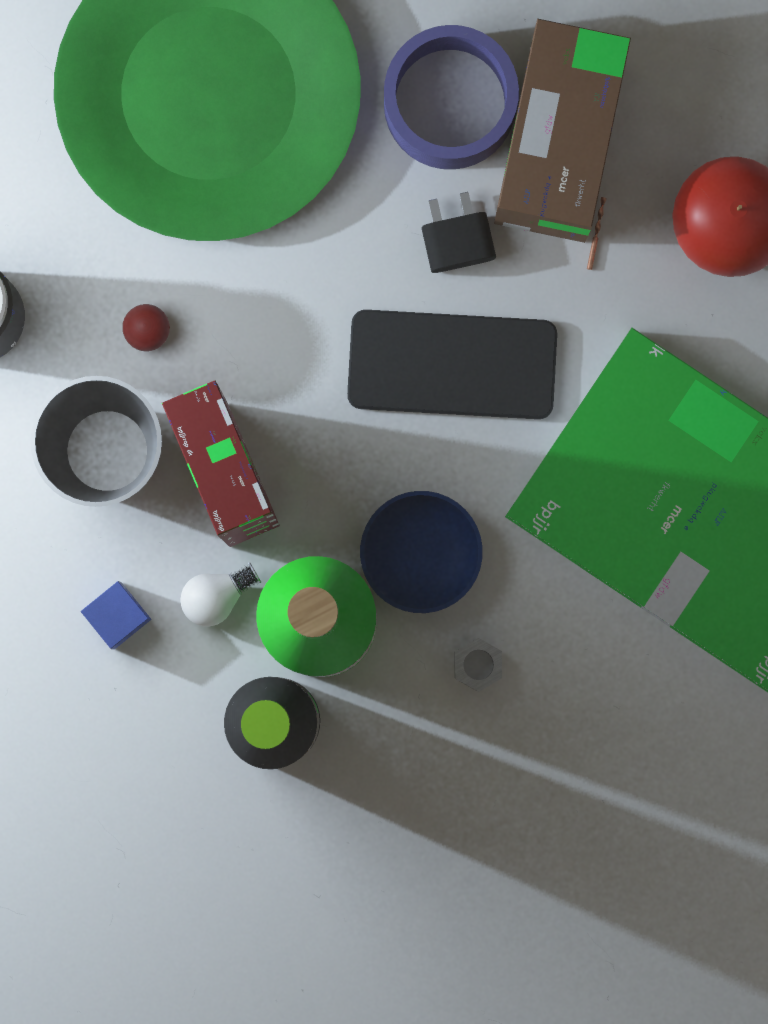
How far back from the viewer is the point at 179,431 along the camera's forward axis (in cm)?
214.1

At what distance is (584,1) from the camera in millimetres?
2333

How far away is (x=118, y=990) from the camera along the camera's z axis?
2.296 metres

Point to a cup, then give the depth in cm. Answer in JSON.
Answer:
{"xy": [96, 441], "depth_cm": 231.2}

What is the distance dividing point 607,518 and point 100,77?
46.5 cm

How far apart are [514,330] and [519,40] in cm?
20.4

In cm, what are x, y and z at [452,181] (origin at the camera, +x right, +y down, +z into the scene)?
(4.8, -22.9, 232.6)

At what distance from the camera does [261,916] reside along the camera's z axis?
2.299 m

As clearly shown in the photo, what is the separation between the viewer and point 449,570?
230.7 centimetres

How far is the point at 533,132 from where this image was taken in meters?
2.247

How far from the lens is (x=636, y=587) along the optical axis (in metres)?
2.284

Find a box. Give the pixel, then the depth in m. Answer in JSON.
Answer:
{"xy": [220, 464], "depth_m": 2.140}

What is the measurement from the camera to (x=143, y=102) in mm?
2325

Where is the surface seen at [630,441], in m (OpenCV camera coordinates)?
(0.168, -0.048, 2.289)

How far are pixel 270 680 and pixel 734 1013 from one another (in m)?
0.414

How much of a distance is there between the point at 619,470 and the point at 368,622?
0.863 feet
